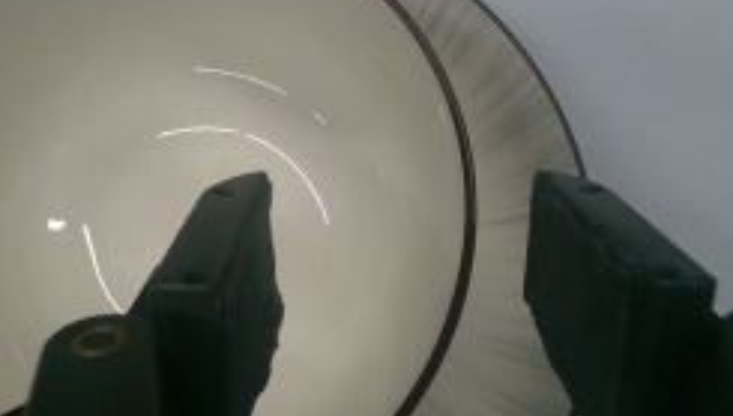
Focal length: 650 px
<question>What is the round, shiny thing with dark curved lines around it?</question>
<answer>a bowl or plate</answer>
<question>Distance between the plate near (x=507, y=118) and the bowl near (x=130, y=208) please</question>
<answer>About 10.5 cm</answer>
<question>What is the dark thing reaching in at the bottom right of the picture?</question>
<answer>a gripper finger</answer>
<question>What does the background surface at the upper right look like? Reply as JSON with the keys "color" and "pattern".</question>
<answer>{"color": "pale grey", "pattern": "plain"}</answer>
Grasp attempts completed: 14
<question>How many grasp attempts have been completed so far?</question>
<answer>14 grasp attempts have been completed so far.</answer>
